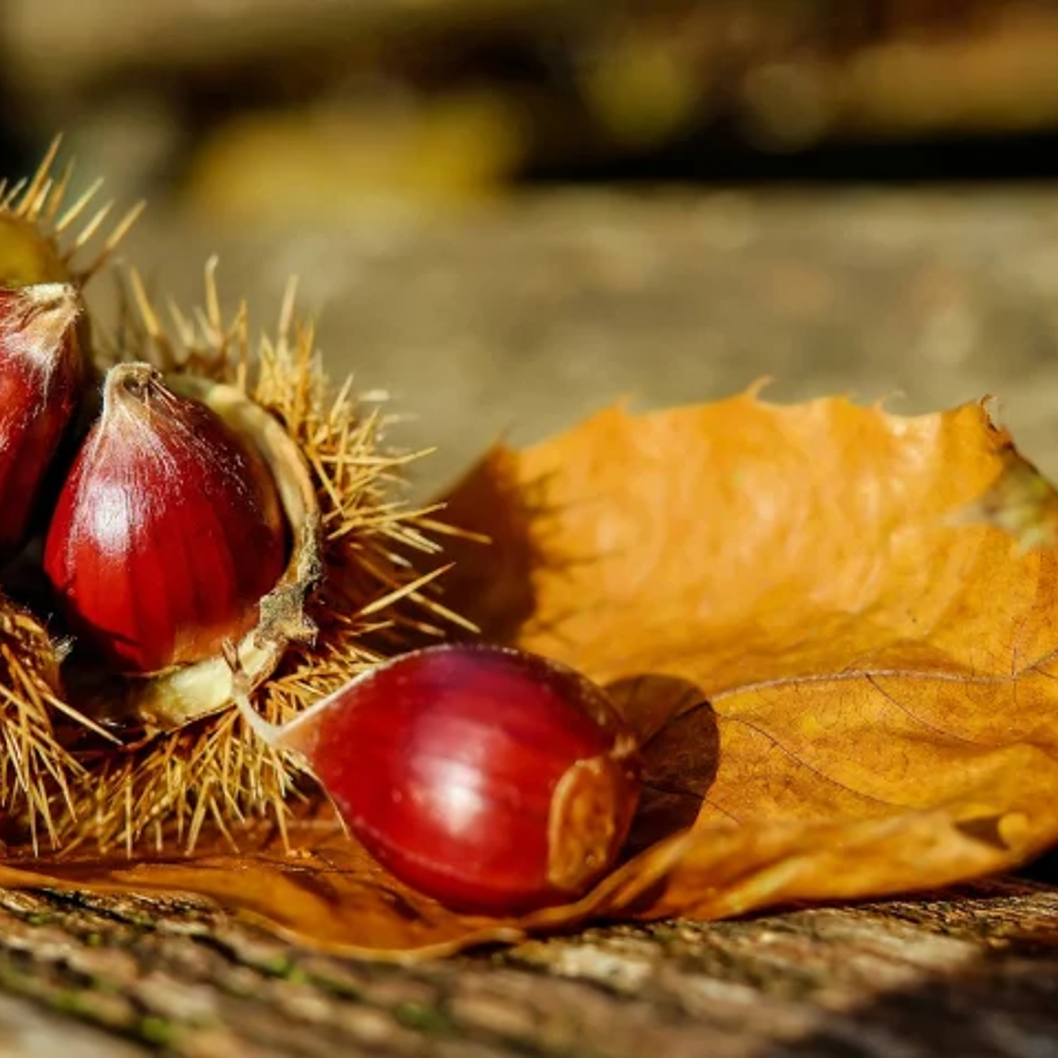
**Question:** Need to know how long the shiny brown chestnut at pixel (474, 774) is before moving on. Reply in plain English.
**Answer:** 34 mm.

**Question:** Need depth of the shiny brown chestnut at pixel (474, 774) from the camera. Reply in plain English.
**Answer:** The shiny brown chestnut at pixel (474, 774) sits about 184 mm away.

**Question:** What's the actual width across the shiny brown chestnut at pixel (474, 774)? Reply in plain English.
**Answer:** That'd be about 21 mm.

